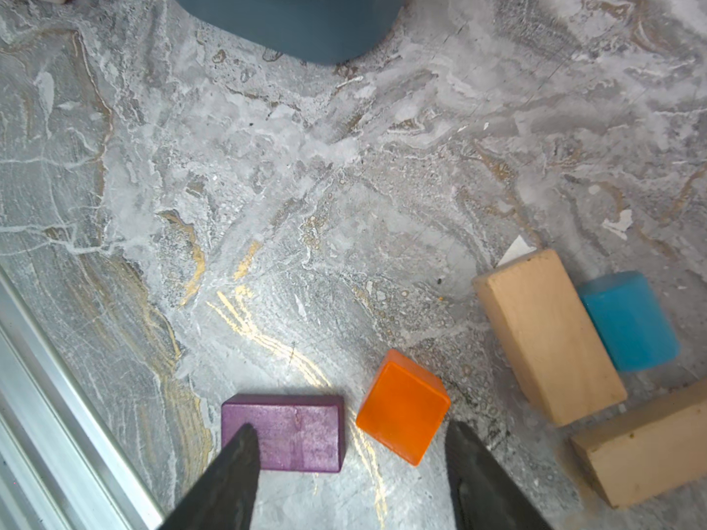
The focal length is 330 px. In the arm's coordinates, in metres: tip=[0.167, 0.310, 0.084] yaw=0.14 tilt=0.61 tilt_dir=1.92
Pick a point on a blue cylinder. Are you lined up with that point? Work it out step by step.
Blue cylinder: pixel (629, 321)
Spot straight below the gripper: (373, 399)
Gap right in the image ≈ 0.099 m
Gap up in the image ≈ 0.030 m
Image right, in the arm's axes = (cos(yaw), sin(yaw)) = (cos(0.14), sin(0.14)) = (0.990, 0.140)
Image up, in the arm's axes = (-sin(yaw), cos(yaw)) = (-0.140, 0.990)
Move = gap right × image right + gap up × image up = 0.099 × (0.990, 0.140) + 0.030 × (-0.140, 0.990) = (0.094, 0.044) m
New position = tip + move = (0.167, 0.310) + (0.094, 0.044) = (0.261, 0.354) m
Length of the move = √(0.094² + 0.044²) = 0.104 m
Lined up (within 0.02 m)? 0.104 ≥ 0.02, so no
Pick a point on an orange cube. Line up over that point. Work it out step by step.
Orange cube: pixel (401, 404)
Spot straight below the gripper: (373, 399)
Gap right in the image ≈ 0.012 m
Gap up in the image ≈ -0.002 m
Image right, in the arm's axes = (cos(yaw), sin(yaw)) = (cos(0.14), sin(0.14)) = (0.990, 0.140)
Image up, in the arm's axes = (-sin(yaw), cos(yaw)) = (-0.140, 0.990)
Move = gap right × image right + gap up × image up = 0.012 × (0.990, 0.140) + (-0.002) × (-0.140, 0.990) = (0.012, 0.000) m
New position = tip + move = (0.167, 0.310) + (0.012, 0.000) = (0.179, 0.310) m
Length of the move = √(0.012² + 0.000²) = 0.012 m
Lined up to begin with (within 0.02 m)? 0.012 < 0.02, so yes
